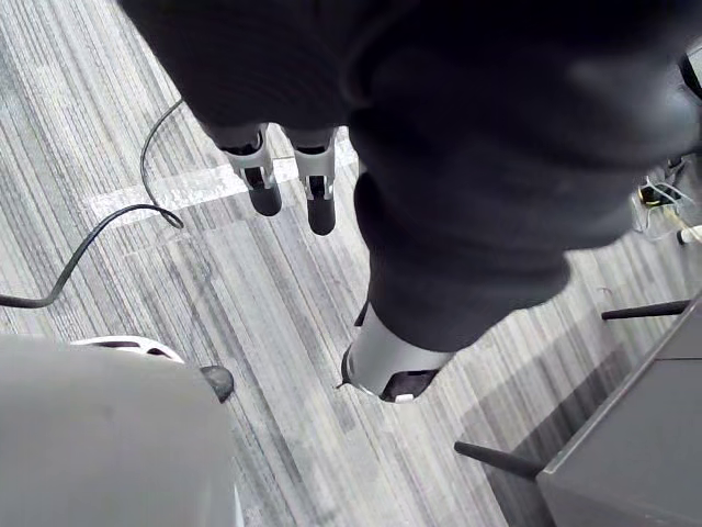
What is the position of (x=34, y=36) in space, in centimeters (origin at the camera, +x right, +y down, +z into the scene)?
(-52.4, -38.6, 52.2)

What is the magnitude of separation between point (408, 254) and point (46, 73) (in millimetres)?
753

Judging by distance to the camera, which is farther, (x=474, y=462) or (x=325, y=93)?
(x=474, y=462)

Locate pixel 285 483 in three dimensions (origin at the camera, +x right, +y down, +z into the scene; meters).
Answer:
(-0.133, 0.375, 0.604)

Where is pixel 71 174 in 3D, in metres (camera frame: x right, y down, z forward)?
(-0.450, -0.160, 0.521)

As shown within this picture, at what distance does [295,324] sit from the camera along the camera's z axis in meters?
0.65

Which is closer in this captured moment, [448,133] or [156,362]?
[448,133]

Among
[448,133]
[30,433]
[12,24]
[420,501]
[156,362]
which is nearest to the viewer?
[448,133]

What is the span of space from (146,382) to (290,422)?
53.3 centimetres

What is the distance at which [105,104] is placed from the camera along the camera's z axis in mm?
550

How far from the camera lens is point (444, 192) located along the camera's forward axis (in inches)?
2.25

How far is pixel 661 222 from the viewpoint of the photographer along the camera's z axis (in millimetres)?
1310

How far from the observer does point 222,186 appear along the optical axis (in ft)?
1.95

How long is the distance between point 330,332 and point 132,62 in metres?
0.60

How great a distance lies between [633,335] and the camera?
1114mm

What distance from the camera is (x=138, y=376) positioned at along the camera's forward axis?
140 millimetres

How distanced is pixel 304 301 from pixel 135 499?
55.4 cm

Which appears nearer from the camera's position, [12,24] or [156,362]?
[156,362]

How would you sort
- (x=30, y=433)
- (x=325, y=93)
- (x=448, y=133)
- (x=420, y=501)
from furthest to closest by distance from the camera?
(x=420, y=501) → (x=30, y=433) → (x=325, y=93) → (x=448, y=133)

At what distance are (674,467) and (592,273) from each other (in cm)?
76.5

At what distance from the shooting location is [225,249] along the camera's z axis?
2.014ft

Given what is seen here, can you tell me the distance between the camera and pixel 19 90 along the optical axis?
50.7 cm

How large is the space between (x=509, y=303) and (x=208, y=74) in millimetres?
87
